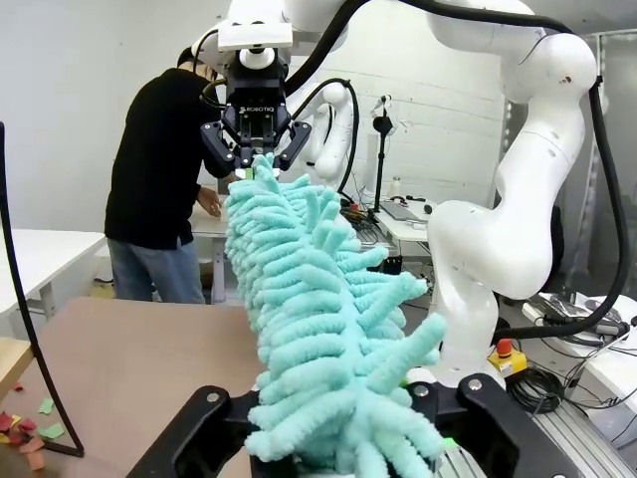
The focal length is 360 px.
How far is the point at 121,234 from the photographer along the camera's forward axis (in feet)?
3.827

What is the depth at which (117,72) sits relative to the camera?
235.4 cm

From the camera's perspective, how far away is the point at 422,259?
355.4 cm

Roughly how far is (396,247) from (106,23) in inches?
106.63

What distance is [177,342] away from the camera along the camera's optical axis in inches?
21.90

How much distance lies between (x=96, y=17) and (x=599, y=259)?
4.304 meters

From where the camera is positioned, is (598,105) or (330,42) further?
(598,105)

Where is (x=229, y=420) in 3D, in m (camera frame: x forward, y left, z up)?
(0.101, 0.030, -0.051)

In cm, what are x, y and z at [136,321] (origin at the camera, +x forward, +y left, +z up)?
(59.7, 35.2, -11.9)

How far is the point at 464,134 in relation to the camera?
3.246 m

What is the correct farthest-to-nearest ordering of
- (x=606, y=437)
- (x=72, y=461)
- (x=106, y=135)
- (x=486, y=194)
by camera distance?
(x=486, y=194) → (x=106, y=135) → (x=606, y=437) → (x=72, y=461)

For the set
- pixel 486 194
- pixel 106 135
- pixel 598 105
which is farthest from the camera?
pixel 486 194

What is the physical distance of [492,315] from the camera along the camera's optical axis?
0.541 meters

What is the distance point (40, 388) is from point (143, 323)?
0.239 metres

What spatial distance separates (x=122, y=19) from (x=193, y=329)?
3.016 m

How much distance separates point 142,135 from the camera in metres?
1.065

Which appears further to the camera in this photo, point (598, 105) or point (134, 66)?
point (134, 66)

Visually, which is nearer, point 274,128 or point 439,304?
point 274,128

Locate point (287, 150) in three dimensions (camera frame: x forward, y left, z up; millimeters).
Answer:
(380, 43, 116)

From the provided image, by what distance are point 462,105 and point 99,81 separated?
3.223m

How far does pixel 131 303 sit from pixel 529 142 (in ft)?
2.540

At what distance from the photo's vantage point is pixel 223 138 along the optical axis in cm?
37.1

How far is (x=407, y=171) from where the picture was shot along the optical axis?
324.3 centimetres
